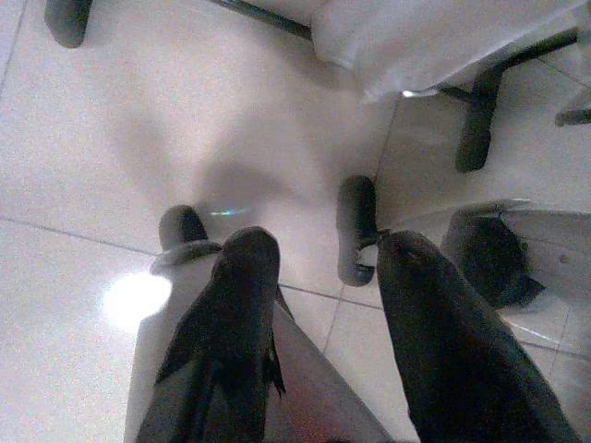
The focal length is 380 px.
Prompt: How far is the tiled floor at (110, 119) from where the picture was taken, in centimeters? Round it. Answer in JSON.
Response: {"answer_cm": 53}

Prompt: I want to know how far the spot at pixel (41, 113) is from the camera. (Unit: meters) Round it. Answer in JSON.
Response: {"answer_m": 0.51}

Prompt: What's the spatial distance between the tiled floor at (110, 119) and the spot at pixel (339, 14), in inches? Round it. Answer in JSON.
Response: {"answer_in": 14}

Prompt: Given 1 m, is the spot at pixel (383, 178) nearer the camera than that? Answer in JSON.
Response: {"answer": true}

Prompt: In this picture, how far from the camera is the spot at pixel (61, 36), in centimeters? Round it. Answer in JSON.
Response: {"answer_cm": 50}

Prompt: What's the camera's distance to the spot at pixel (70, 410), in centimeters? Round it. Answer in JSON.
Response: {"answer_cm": 57}

